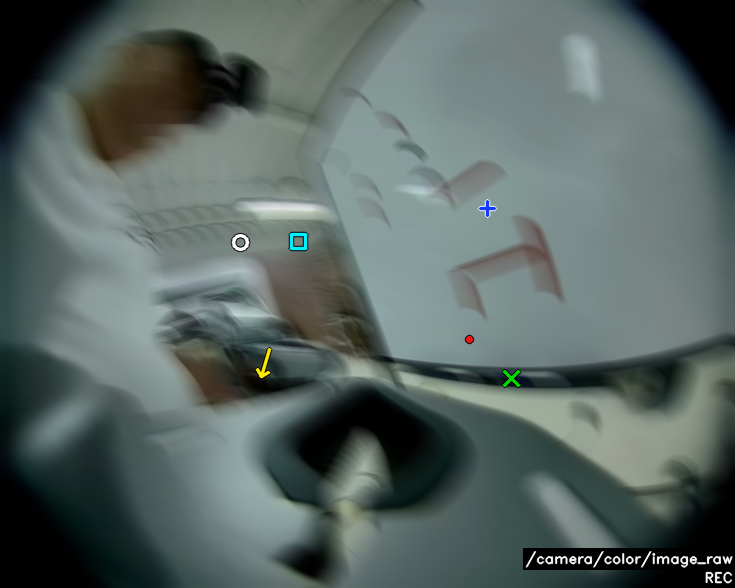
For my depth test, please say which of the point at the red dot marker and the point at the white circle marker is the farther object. The point at the white circle marker.
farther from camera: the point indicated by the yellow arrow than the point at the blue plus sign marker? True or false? False.
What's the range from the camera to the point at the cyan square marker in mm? 3174 millimeters.
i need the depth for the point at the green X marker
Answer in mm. 256 millimeters.
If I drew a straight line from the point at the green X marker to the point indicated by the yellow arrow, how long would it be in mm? 412 millimeters.
